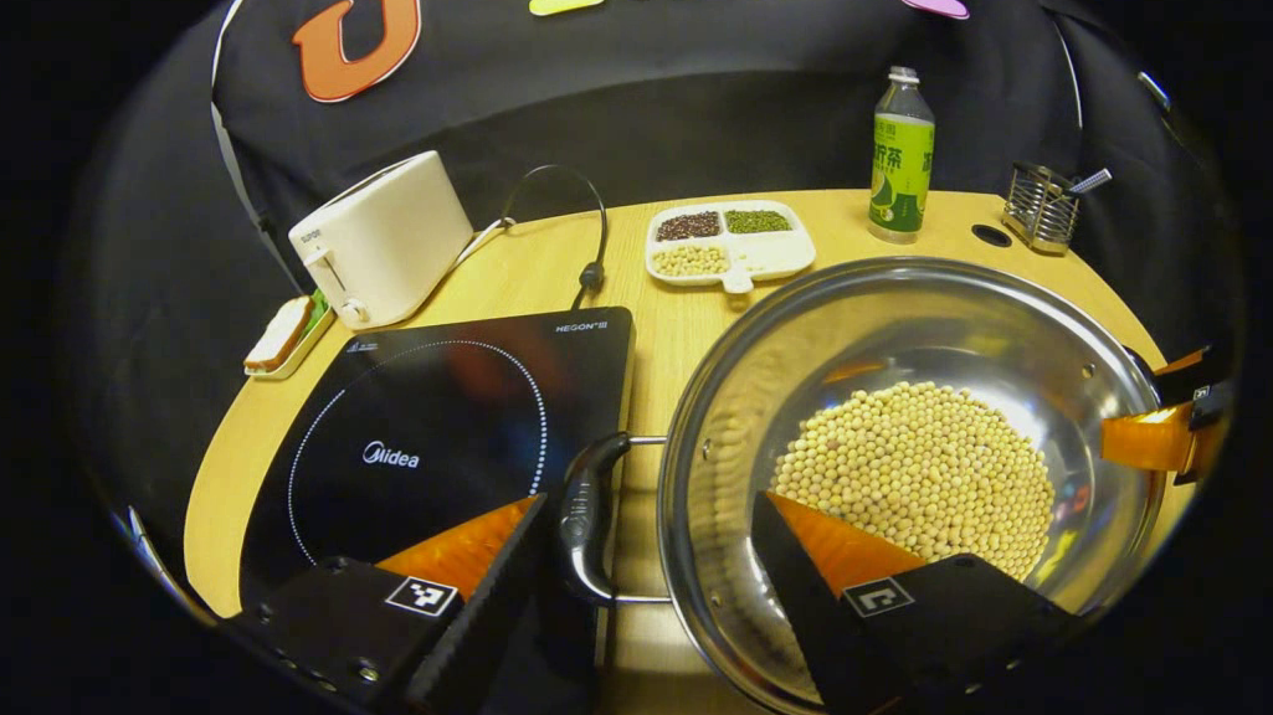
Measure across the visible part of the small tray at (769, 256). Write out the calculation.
Physical size ≈ 15.9 cm
Edges: (645, 247), (814, 247)
Size in pixels = 814 − 645 = 169 px
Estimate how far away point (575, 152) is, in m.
0.509
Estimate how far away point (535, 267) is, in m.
0.412
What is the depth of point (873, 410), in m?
0.202
